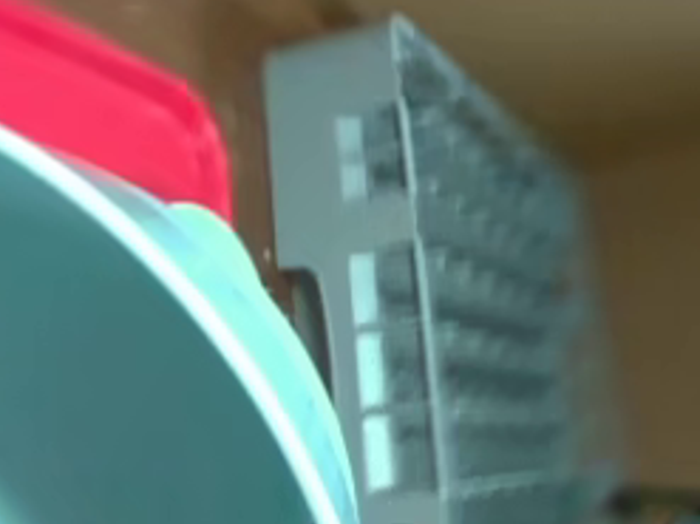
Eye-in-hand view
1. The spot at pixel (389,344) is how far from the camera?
58.1 cm
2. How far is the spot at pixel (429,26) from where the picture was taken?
78.5 cm
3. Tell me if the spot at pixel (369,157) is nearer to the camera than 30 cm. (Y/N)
N
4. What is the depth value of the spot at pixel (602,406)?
100.4 cm
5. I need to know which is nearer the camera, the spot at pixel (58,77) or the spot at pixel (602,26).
the spot at pixel (58,77)
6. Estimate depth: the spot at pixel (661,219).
103.7 cm
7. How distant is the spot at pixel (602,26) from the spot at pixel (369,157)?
31.6 cm
